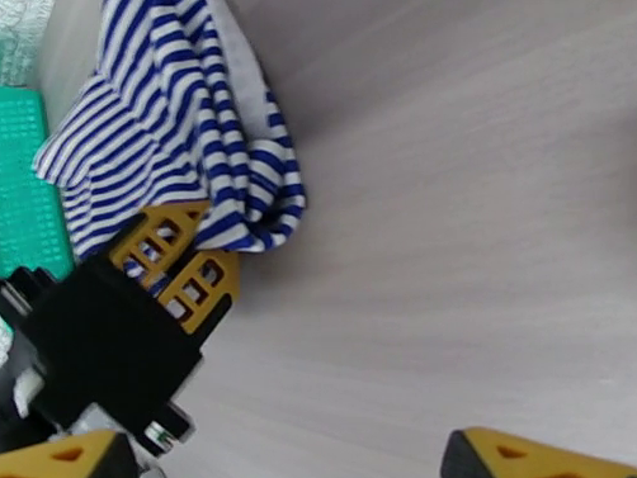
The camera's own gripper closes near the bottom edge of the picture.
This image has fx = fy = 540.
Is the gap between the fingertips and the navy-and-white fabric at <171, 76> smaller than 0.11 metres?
No.
